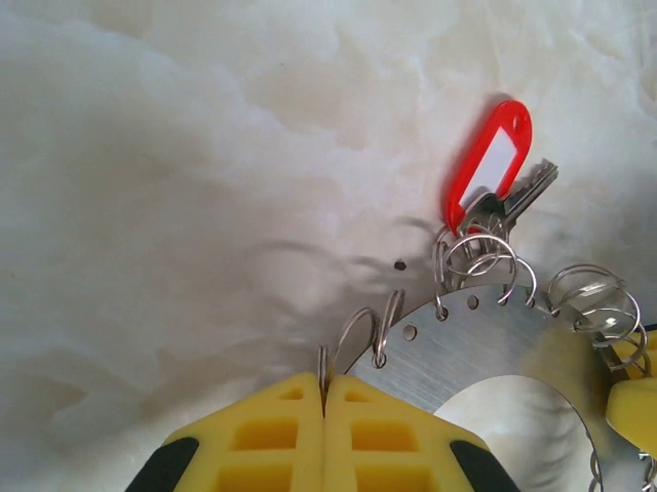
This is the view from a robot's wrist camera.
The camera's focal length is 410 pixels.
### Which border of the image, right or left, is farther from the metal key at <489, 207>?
Left.

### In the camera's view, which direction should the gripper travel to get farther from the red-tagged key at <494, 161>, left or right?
Left.

